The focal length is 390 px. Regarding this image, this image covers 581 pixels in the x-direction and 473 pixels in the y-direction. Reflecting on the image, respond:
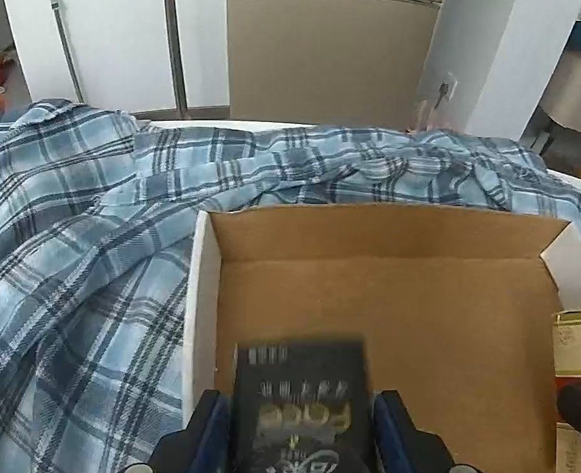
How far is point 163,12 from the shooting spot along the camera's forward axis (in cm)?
122.4

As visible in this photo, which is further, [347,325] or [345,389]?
[347,325]

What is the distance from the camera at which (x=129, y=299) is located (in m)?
0.201

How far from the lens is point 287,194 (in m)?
0.257

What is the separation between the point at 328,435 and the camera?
9.7 cm

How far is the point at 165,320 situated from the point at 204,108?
1523mm

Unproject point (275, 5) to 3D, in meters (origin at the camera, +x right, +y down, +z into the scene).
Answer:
(-0.039, -0.565, 0.823)

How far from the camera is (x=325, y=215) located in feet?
0.670

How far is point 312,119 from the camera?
3.594ft

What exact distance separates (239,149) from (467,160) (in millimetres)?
174

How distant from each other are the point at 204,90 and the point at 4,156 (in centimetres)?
139.1

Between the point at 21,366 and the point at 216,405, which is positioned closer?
the point at 216,405

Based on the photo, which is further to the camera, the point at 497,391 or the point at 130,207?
the point at 130,207

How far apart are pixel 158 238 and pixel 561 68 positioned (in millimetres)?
1443

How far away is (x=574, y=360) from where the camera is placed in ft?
0.441

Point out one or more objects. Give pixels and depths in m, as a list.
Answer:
- blue plaid shirt (11,278): 0.182 m
- shallow cardboard box (384,278): 0.221 m
- black tissue pack (302,417): 0.101 m

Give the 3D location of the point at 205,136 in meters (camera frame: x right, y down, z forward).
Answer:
(-0.064, -0.077, 0.287)

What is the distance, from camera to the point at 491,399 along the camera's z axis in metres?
0.175
